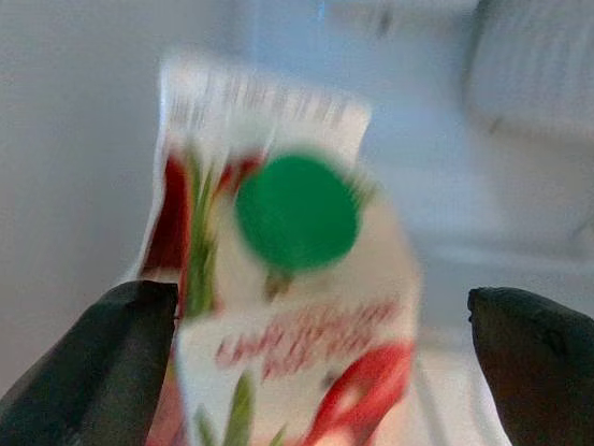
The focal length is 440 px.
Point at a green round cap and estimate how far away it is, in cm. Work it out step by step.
Location: (298, 214)
Endpoints: (265, 165), (330, 263)
Apparent size = √((330 - 265)² + (263 - 165)²) = 118 px
Real size ≈ 2.6 cm
Distance from the camera = focal length · real size / apparent size = 440 · 2.6 / 118 = 9.7 cm
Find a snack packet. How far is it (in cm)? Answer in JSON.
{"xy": [279, 239], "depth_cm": 9.4}
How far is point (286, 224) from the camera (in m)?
0.09
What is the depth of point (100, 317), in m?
0.07
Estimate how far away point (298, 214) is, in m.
0.09
